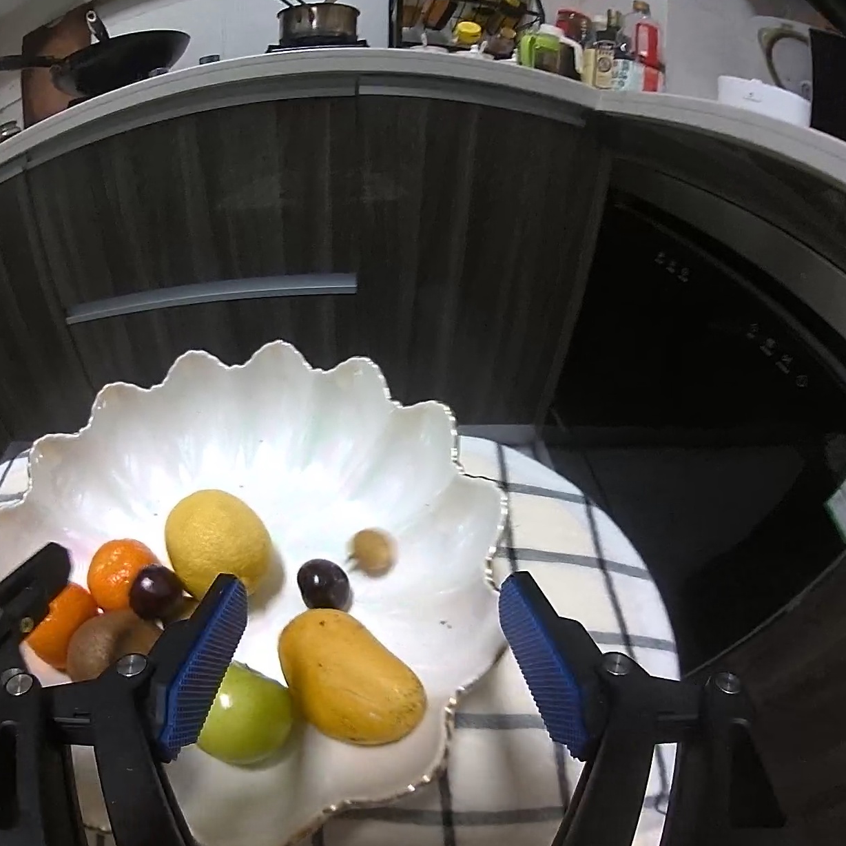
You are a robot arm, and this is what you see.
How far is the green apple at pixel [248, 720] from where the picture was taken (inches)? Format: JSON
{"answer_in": 5.6}

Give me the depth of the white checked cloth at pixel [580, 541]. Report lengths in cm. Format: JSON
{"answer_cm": 25.4}

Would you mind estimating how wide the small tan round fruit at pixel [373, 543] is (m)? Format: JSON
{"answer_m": 0.026}

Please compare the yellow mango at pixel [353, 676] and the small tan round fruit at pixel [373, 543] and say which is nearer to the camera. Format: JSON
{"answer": "yellow mango"}

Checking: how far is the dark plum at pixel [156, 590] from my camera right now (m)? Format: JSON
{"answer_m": 0.174}

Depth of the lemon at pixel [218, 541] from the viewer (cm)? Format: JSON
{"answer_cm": 18.8}

